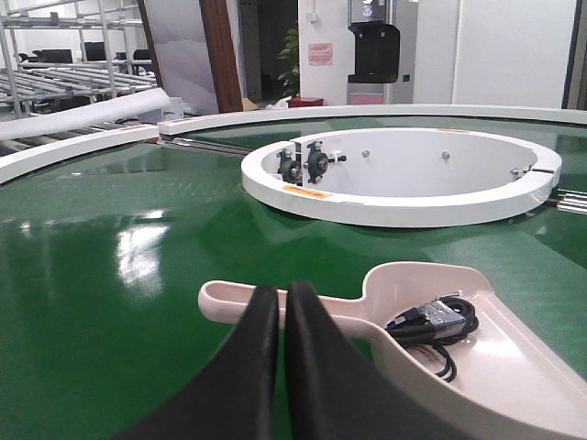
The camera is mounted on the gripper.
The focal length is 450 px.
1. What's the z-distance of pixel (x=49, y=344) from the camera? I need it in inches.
approximately 16.3 in
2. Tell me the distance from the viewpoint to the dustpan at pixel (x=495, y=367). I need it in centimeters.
approximately 35.7 cm
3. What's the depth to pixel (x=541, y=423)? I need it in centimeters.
approximately 30.3 cm
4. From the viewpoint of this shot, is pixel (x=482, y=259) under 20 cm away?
no
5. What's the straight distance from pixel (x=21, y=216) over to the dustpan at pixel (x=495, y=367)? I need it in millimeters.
approximately 701 mm
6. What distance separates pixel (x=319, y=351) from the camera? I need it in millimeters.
approximately 86 mm
